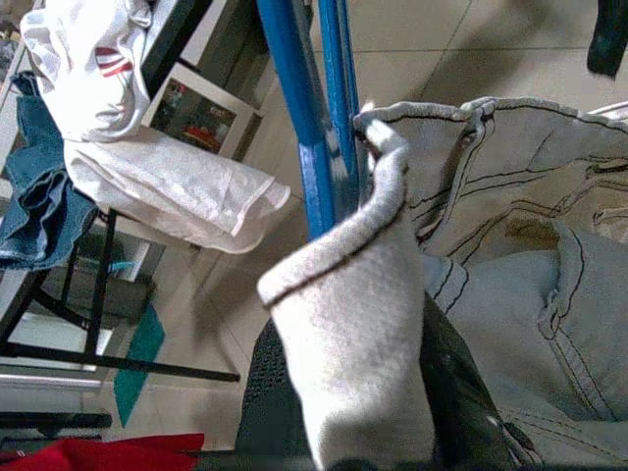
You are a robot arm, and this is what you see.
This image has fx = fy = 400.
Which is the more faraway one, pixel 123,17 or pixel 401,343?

pixel 123,17

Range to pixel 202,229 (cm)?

61.2

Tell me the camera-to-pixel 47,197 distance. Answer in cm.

58.5

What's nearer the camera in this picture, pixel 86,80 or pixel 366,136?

pixel 366,136

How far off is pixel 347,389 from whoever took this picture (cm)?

6.2

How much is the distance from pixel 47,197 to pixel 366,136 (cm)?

65.3

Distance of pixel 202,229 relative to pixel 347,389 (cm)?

58.1

